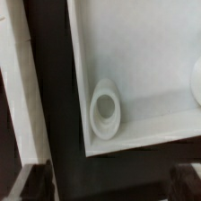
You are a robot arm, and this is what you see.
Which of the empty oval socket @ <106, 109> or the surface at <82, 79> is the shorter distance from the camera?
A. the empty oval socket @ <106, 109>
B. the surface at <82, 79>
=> B.
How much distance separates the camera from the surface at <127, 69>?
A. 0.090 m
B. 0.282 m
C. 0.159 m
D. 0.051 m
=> C.
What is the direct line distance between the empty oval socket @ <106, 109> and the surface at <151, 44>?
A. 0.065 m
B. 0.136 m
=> A.
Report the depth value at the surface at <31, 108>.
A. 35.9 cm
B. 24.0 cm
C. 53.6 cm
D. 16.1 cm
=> D.
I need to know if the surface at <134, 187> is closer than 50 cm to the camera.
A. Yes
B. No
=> A.
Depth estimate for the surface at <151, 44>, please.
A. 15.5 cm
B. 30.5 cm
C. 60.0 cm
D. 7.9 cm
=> A.
